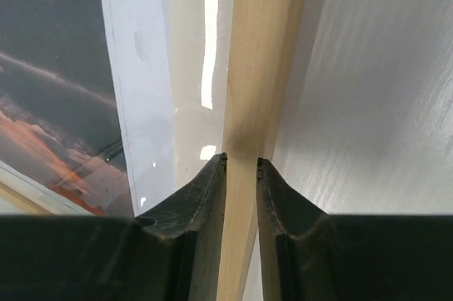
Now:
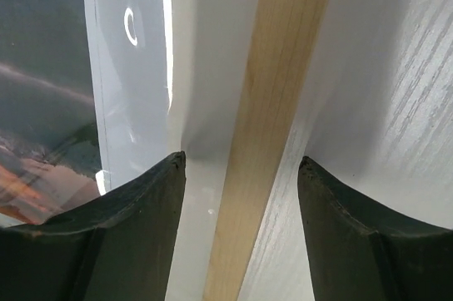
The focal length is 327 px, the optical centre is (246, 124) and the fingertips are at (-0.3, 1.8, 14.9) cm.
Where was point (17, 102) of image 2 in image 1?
[62, 103]
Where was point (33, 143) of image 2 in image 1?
[75, 137]
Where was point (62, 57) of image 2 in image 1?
[91, 69]
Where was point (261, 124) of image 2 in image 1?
[245, 132]
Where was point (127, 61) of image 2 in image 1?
[139, 73]
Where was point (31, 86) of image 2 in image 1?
[71, 91]
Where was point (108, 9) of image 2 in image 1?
[122, 32]
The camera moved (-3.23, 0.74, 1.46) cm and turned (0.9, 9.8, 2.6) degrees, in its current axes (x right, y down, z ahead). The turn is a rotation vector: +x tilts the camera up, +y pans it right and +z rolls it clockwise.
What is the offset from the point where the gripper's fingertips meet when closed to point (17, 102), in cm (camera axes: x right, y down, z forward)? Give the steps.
Match in image 1: (62, 103)
Lens distortion: small
With the camera's turn undone = (62, 103) rotated by (-0.9, -9.8, -2.6) degrees = (-21, 117)
Disparity in x = -21 - 17 = -38 px
Pixels from centre = -21 - 246 = -267 px
Depth = (focal length · move right - pixels from centre · move ahead) / disparity = (327 · (-3.23) - (-267) · 1.46) / (-38) = (-1056.21 - (-389.82)) / (-38) = -666.39 / (-38) = 17.5 cm
Right of the camera = (x - centre x) · depth / focal length = (17 - 246) · 17.5 / 327 = -12.3 cm
Down from the camera = (y - centre y) · depth / focal length = (102 - 124) · 17.5 / 327 = -1.2 cm
Offset = (right, down, depth) - fingertips = (-12.3, -1.2, 17.5) - (-0.3, 1.8, 14.9) = (-12.0, -3.0, 2.6) cm
Between the fingers? no
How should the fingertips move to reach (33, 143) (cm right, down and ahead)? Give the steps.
Match in image 1: (75, 137)
Lens distortion: small
With the camera's turn undone = (75, 137) rotated by (-0.9, -9.8, -2.6) degrees = (-3, 154)
Disparity in x = -3 - 33 = -36 px
Pixels from centre = -3 - 246 = -249 px
Depth = (focal length · move right - pixels from centre · move ahead) / disparity = (327 · (-3.23) - (-249) · 1.46) / (-36) = (-1056.21 - (-363.54)) / (-36) = -692.67 / (-36) = 19.2 cm
Right of the camera = (x - centre x) · depth / focal length = (33 - 246) · 19.2 / 327 = -12.5 cm
Down from the camera = (y - centre y) · depth / focal length = (143 - 124) · 19.2 / 327 = 1.1 cm
Offset = (right, down, depth) - fingertips = (-12.5, 1.1, 19.2) - (-0.3, 1.8, 14.9) = (-12.2, -0.7, 4.3) cm
Between the fingers? no
